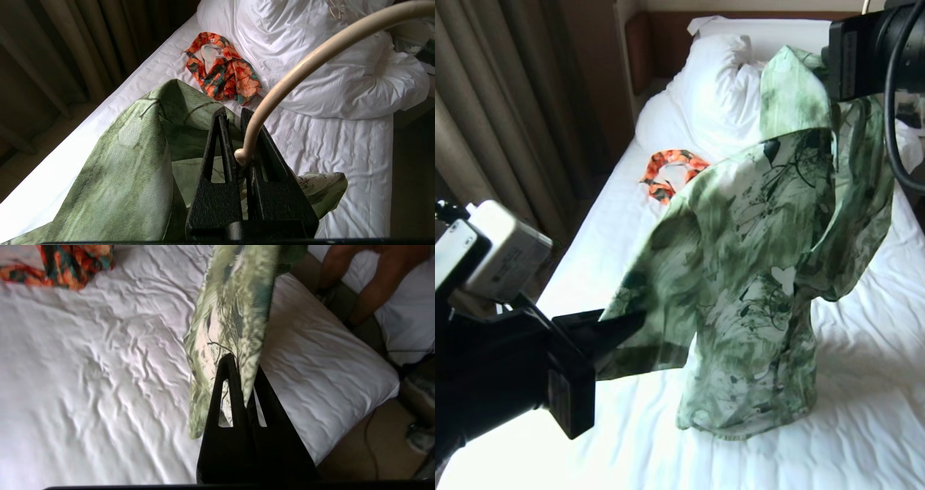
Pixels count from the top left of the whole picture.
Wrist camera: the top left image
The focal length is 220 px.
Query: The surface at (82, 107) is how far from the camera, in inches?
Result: 65.8 inches.
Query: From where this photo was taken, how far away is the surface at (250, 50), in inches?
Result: 37.8 inches.
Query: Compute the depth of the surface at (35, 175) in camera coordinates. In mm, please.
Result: 719 millimetres.
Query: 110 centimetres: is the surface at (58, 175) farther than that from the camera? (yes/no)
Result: No.
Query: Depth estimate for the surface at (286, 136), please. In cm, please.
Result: 89.6 centimetres.
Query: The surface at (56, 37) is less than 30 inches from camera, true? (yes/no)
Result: No.
